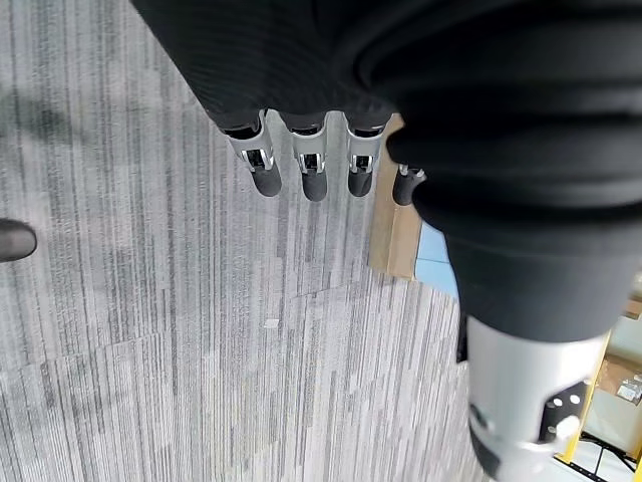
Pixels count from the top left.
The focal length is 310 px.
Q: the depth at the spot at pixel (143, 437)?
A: about 61 cm
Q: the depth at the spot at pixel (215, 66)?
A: about 8 cm
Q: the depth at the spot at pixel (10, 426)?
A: about 47 cm
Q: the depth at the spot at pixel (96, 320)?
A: about 51 cm
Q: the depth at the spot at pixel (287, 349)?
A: about 79 cm
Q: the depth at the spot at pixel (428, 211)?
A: about 7 cm
